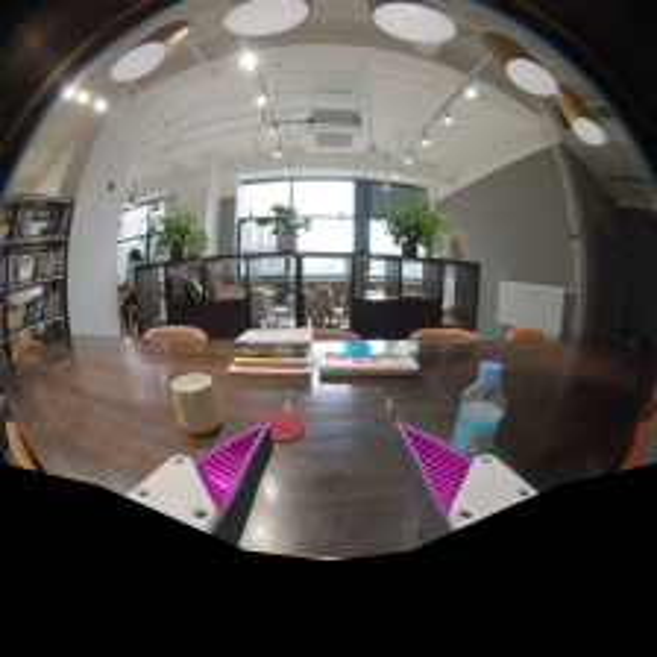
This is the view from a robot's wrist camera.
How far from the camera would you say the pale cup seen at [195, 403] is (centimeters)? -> 38
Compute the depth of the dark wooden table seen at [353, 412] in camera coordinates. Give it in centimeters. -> 50
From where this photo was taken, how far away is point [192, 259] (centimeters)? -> 177
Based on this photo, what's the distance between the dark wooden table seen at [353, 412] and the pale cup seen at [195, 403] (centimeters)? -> 31
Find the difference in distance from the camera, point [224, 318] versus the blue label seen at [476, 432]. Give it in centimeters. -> 156
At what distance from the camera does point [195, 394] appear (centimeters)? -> 38
